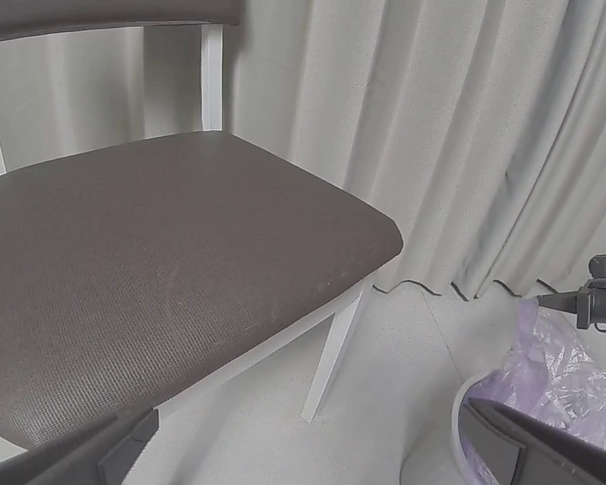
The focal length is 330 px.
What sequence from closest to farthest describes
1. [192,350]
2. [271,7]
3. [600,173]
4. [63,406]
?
[63,406], [192,350], [271,7], [600,173]

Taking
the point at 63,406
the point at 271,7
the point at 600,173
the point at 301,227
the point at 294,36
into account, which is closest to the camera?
the point at 63,406

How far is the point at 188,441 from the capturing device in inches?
20.12

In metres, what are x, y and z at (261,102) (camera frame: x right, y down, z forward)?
(-0.080, -0.268, 0.598)

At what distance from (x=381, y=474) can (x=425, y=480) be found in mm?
150

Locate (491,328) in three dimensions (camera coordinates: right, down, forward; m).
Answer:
(0.546, 0.247, 0.859)

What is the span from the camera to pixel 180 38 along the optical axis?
490 millimetres

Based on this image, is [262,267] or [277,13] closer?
[262,267]

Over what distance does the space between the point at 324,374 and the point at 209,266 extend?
31.9cm

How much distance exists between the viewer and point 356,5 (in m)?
0.512

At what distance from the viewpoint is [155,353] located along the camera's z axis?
0.596 ft

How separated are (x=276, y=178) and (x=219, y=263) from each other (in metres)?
0.169

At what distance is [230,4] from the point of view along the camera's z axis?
0.420 metres

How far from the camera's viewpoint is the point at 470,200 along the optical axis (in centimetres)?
76.0

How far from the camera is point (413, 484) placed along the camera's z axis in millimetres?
464

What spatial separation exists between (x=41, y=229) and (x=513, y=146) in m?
0.840

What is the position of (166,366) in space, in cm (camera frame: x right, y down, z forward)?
(-8.2, 7.4, 18.1)

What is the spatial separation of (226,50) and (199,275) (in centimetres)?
43.9

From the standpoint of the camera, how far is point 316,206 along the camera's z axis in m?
0.342

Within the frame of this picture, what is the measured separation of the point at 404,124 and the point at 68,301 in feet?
2.304

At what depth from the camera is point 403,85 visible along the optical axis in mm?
662

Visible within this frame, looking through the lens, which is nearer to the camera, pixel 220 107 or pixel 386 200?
pixel 220 107

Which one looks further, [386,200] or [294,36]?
[386,200]
